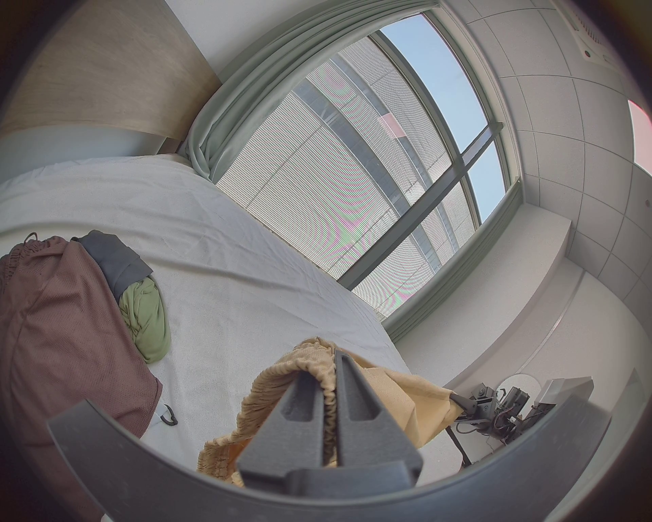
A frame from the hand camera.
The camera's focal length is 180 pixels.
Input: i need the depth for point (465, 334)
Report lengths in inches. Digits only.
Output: 57.8
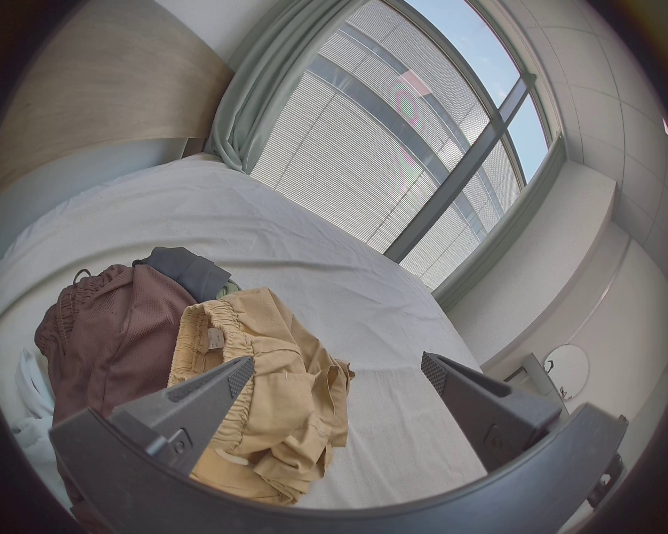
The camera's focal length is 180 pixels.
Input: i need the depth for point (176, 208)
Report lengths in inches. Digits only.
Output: 14.6
